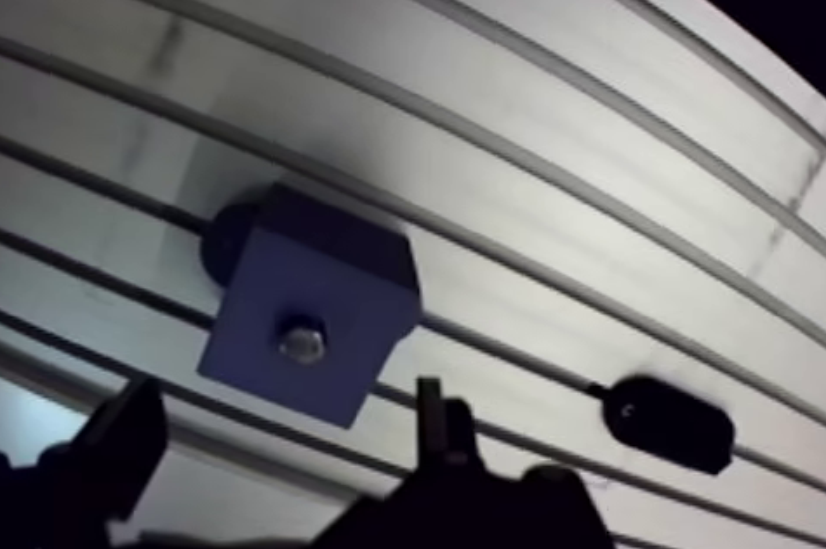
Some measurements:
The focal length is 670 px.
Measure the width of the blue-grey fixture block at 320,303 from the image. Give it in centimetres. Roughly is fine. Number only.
7

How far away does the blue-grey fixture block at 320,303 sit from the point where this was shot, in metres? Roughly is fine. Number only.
0.27

